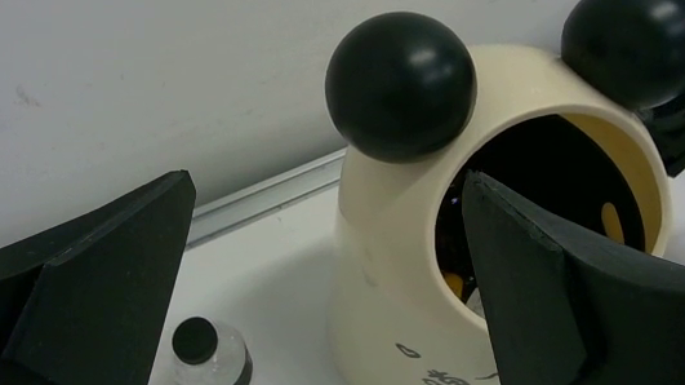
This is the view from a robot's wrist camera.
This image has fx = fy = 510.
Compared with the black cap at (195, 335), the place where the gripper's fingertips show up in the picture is higher.
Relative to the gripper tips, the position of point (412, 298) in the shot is lower.
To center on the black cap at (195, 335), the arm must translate left.
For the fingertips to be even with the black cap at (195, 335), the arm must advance 39 mm.
